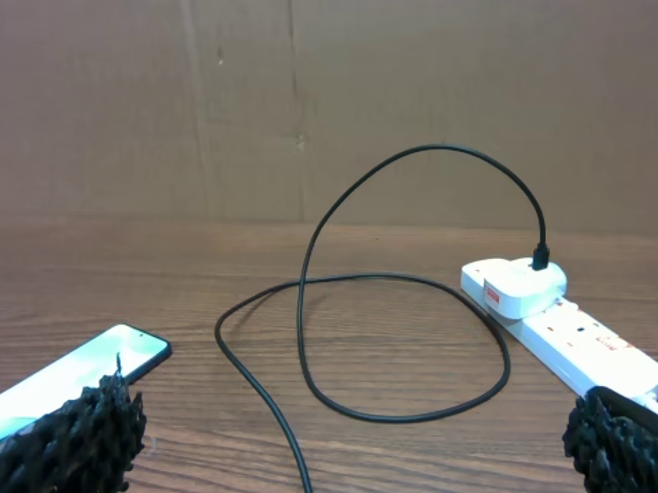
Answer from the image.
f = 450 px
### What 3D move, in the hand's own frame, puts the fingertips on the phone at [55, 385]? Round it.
Left 25 cm, then down 18 cm, then forward 20 cm.

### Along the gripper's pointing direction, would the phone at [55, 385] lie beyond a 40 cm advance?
No.

